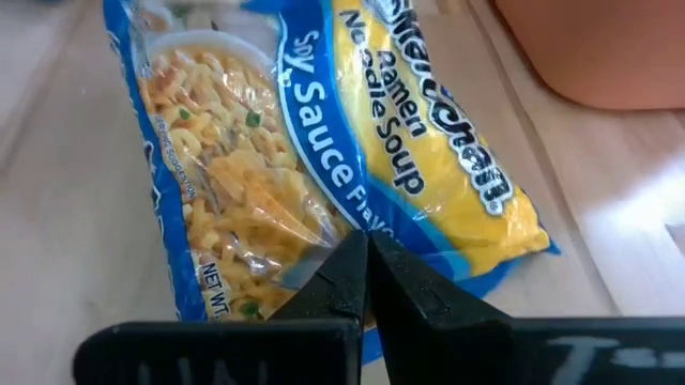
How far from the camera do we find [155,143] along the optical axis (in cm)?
9.8

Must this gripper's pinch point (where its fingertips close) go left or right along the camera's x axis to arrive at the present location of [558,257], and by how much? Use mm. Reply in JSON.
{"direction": "right", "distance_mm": 60}

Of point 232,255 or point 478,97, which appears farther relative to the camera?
point 478,97

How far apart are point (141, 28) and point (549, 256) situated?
0.144 metres

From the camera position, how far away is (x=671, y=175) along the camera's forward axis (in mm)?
134

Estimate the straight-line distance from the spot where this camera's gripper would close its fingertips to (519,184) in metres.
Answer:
0.060

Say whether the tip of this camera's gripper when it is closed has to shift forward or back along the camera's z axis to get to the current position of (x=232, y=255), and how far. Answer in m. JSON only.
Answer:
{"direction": "back", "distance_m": 0.018}

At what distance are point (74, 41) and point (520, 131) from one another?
173 millimetres

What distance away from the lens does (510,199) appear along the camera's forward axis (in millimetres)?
105

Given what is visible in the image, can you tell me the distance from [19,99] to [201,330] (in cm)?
12.9

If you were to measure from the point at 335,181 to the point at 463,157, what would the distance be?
3.9 cm

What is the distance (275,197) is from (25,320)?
0.221ft

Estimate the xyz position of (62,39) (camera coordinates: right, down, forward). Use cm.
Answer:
(-10.3, -5.8, 13.0)

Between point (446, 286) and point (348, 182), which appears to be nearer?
point (446, 286)

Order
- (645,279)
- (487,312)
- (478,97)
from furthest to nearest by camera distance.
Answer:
(478,97) > (645,279) > (487,312)

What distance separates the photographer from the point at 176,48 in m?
0.104

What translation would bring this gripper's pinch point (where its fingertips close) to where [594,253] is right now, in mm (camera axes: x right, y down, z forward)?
(73, 1, 4)

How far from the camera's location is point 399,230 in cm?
10.0

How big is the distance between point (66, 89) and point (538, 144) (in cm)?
17.1

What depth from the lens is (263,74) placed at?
10.4cm

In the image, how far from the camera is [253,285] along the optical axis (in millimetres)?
90

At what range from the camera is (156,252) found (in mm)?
97

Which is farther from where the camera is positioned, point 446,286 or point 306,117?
point 306,117

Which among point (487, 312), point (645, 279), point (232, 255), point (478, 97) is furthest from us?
point (478, 97)

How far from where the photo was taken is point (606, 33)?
145 millimetres

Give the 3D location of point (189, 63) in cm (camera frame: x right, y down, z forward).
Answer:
(-4.4, -3.8, 10.3)

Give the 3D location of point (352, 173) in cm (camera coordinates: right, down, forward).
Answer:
(0.4, -0.6, 10.0)
